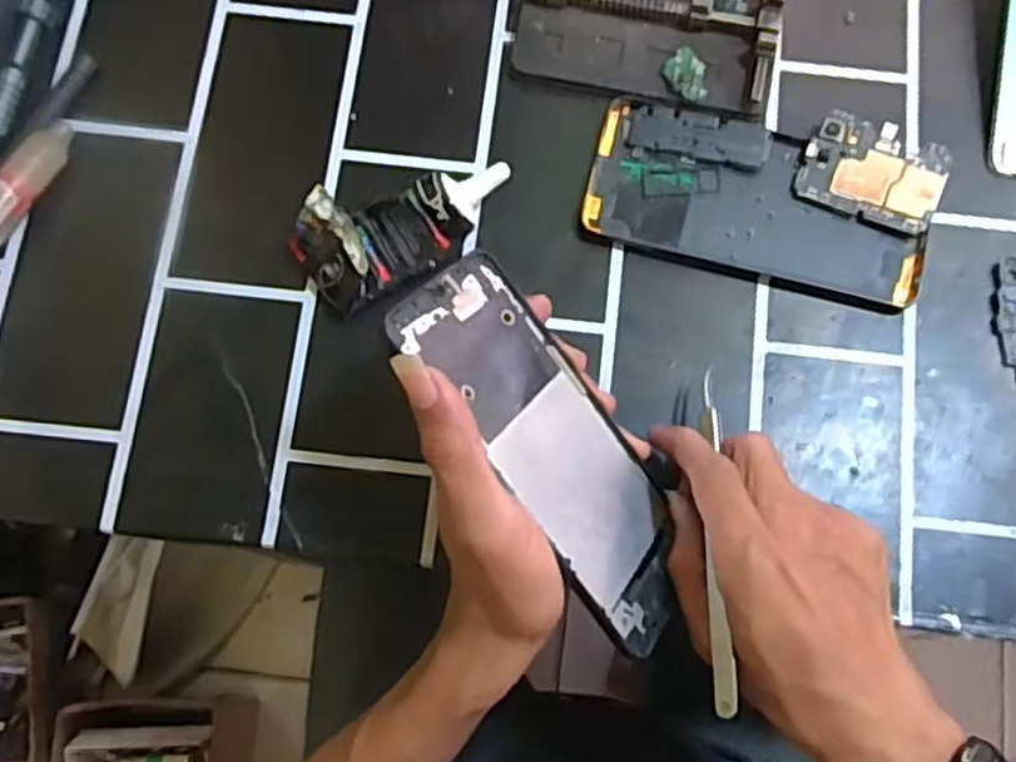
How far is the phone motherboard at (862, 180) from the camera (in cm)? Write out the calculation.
Edge pixels: (805, 145), (942, 195)
Physical size ≈ 7.1 cm
Apparent size = √((942 − 805)² + (195 − 145)²) = 146 px
Focal length ≈ 840 px
Depth = focal length × physical size / apparent size = 840 × 7.1 / 146 = 40.8 cm
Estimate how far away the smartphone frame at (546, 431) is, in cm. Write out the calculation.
Edge pixels: (425, 282), (672, 613)
Physical size ≈ 16.2 cm
Apparent size = √((672 − 425)² + (613 − 282)²) = 413 px
Depth = focal length × physical size / apparent size = 840 × 16.2 / 413 = 32.9 cm
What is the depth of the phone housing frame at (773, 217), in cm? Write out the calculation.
Edge pixels: (594, 149), (926, 230)
Physical size ≈ 16.7 cm
Apparent size = √((926 − 594)² + (230 − 149)²) = 342 px
Depth = focal length × physical size / apparent size = 840 × 16.7 / 342 = 41.0 cm
